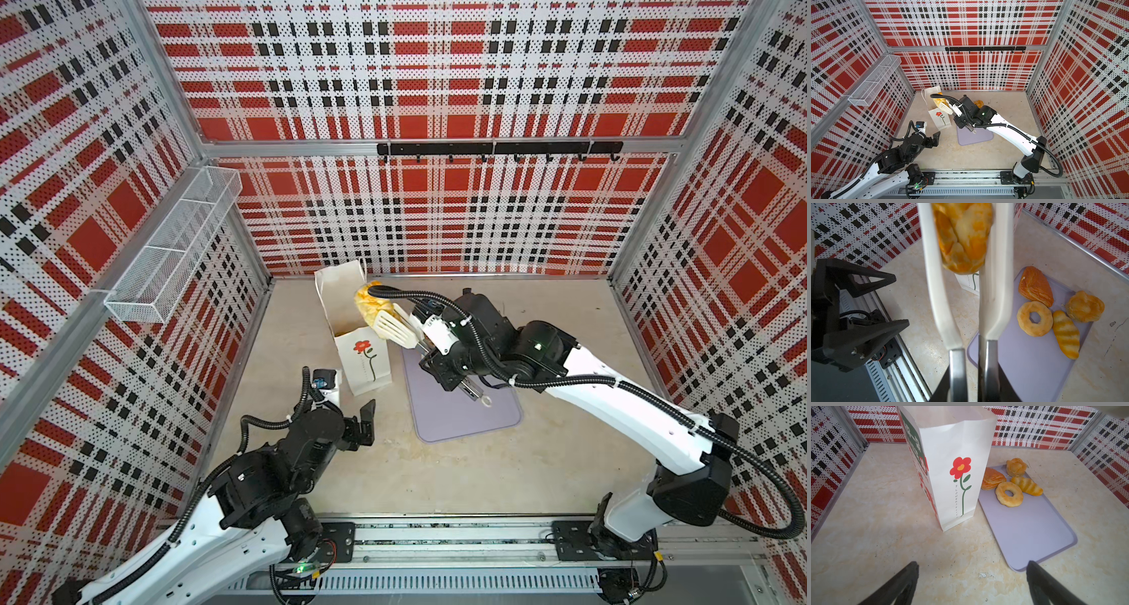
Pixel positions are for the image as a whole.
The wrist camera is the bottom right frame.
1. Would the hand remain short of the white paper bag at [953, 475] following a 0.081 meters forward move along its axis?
yes
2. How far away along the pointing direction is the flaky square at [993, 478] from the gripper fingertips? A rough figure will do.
0.35 meters
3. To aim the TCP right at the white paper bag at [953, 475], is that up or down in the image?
up
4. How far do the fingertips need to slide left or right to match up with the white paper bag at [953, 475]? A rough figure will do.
left: 0.03 meters
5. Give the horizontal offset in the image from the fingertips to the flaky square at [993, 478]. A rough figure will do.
right: 0.08 meters
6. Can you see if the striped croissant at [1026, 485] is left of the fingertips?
no
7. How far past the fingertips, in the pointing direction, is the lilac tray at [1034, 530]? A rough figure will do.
0.23 meters
